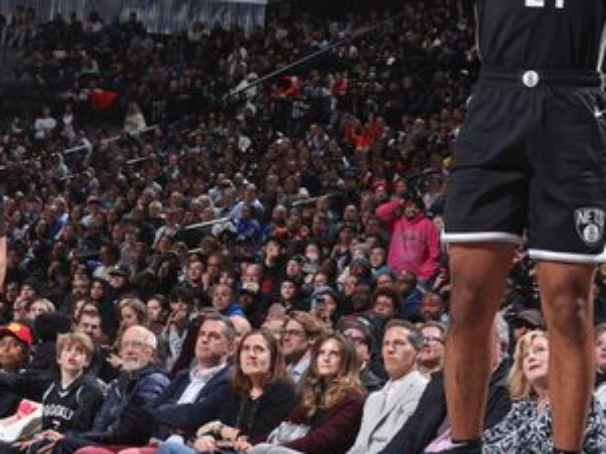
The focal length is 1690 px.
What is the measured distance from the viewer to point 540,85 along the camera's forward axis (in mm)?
4915

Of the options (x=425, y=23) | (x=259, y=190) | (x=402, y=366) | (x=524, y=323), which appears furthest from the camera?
(x=425, y=23)

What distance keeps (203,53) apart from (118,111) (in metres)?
2.53

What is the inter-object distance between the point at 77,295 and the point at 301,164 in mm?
6327

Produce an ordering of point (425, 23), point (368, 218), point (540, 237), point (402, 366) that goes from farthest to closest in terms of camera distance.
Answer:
point (425, 23)
point (368, 218)
point (402, 366)
point (540, 237)

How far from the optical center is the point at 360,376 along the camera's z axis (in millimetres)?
9427

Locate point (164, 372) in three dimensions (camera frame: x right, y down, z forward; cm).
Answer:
(-83, 87, 1032)

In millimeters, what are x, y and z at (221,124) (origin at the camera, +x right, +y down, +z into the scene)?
(-1315, -1659, 27203)

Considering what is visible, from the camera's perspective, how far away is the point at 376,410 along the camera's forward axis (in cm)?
891

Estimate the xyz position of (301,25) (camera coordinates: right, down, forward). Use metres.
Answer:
(-0.02, -3.85, 32.07)

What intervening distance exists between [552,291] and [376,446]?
4.01m

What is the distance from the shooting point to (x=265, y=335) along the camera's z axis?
30.5 feet

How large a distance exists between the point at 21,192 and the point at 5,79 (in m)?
7.47

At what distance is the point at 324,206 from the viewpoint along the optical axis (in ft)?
62.1

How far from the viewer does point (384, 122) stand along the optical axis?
23116 millimetres

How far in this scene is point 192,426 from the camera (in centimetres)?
937

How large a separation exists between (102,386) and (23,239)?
1086 centimetres

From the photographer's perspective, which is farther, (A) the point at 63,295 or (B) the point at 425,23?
(B) the point at 425,23

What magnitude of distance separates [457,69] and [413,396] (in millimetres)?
16058

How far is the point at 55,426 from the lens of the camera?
33.1 feet

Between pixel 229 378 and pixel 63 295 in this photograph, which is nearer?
pixel 229 378

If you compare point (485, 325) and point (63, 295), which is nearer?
point (485, 325)
